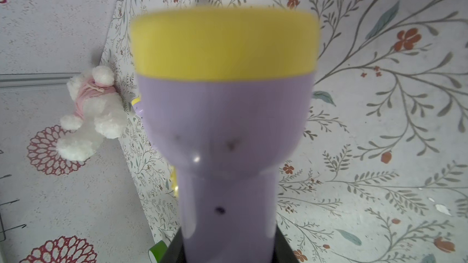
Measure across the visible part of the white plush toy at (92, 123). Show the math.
True size: about 24.9 cm
Edge pixels: (87, 158), (102, 66)
Size in pixels = sqrt((102 - 87)^2 + (158 - 66)^2) = 93 px
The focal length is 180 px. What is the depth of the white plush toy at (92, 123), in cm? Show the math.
Depth = focal length * true size / size in pixels = 180 * 24.9 / 93 = 48.2 cm
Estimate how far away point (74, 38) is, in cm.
55.9
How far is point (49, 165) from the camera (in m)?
0.624
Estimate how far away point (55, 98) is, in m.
0.686
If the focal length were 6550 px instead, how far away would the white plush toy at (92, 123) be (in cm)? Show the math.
Depth = focal length * true size / size in pixels = 6550 * 24.9 / 93 = 1753.7 cm
